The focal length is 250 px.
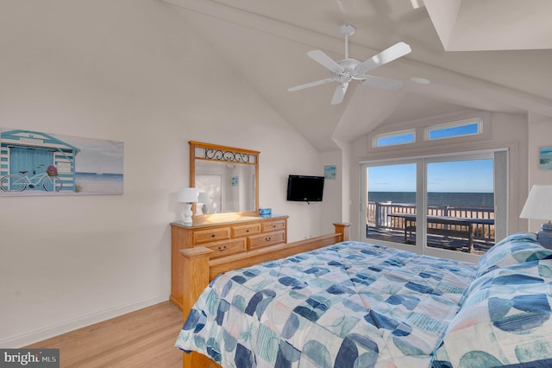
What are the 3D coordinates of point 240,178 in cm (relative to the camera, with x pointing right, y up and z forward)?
(-58, 9, 398)

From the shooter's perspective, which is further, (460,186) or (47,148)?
(460,186)

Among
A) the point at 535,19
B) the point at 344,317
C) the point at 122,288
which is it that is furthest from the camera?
the point at 122,288

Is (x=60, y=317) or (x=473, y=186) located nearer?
(x=60, y=317)

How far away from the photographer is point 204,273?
5.82ft

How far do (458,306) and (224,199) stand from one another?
3008 millimetres

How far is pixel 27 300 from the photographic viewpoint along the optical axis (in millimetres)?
2242

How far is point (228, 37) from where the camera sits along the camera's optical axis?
11.1 ft

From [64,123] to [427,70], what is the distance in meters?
3.69

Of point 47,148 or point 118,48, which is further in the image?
point 118,48

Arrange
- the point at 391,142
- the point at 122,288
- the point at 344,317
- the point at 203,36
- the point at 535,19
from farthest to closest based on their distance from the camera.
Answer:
the point at 391,142, the point at 203,36, the point at 122,288, the point at 535,19, the point at 344,317

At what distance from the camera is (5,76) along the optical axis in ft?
7.09

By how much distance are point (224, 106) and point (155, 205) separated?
5.77 ft

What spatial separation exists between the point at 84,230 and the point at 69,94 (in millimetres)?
1373

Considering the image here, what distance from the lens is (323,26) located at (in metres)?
2.43

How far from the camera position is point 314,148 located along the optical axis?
5.30 m

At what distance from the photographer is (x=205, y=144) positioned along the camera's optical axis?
3488 millimetres

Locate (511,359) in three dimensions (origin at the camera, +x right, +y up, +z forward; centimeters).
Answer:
(71, -53, 75)

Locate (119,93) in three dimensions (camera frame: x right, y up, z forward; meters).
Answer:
(-1.77, 1.02, 2.79)

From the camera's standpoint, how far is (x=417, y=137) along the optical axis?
4.36 m

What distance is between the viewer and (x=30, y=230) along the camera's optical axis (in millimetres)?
2266

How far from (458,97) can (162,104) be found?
3847 mm

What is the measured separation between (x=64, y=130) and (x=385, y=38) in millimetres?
3207
